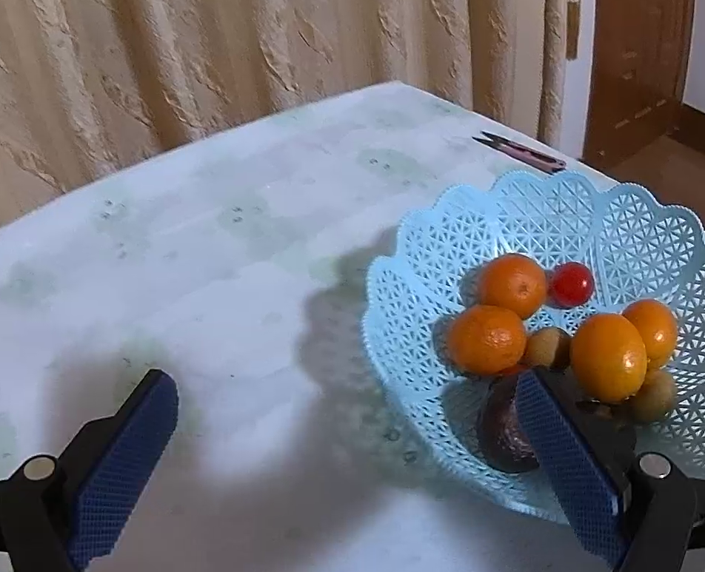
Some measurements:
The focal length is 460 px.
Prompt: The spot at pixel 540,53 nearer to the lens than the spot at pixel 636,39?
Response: yes

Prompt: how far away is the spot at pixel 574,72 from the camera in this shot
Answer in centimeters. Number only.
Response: 118

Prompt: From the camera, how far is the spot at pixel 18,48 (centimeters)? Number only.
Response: 42

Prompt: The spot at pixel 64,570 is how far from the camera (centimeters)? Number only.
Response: 4

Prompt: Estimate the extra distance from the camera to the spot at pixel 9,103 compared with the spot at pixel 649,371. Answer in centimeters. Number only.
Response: 29

